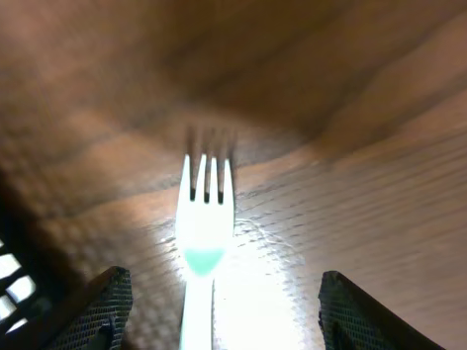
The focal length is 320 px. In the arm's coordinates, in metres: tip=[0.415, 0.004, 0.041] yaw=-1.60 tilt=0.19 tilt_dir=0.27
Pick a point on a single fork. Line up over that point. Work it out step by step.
Single fork: pixel (205, 222)
Spot straight below the gripper: (230, 225)
Gap right in the picture ≈ -0.012 m
Gap up in the picture ≈ 0.001 m
Picture right, in the arm's axes = (cos(yaw), sin(yaw)) = (cos(-1.60), sin(-1.60)) = (-0.029, -1.000)
Picture up, in the arm's axes = (-sin(yaw), cos(yaw)) = (1.000, -0.029)
Move = gap right · picture right + gap up · picture up = -0.012 · (-0.029, -1.000) + 0.001 · (1.000, -0.029) = (0.001, 0.012) m
New position = tip + move = (0.415, 0.004) + (0.001, 0.012) = (0.416, 0.016) m
Length of the move = √(0.001² + 0.012²) = 0.012 m
Already lined up (within 0.02 m)? 0.012 < 0.02, so yes
